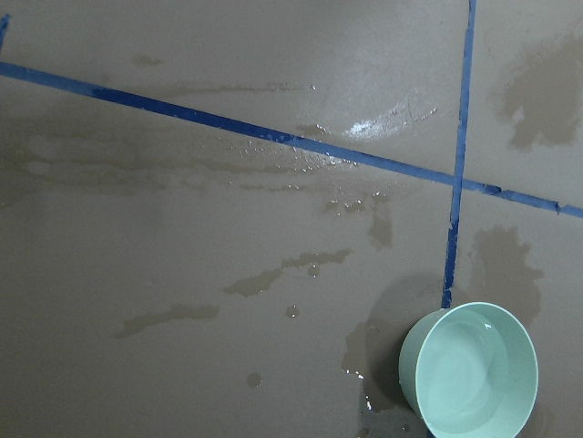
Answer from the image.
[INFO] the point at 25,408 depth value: 28 centimeters
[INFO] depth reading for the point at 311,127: 37 centimeters
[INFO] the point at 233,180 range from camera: 34 centimeters
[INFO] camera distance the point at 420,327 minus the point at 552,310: -7 centimeters
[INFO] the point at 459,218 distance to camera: 40 centimeters
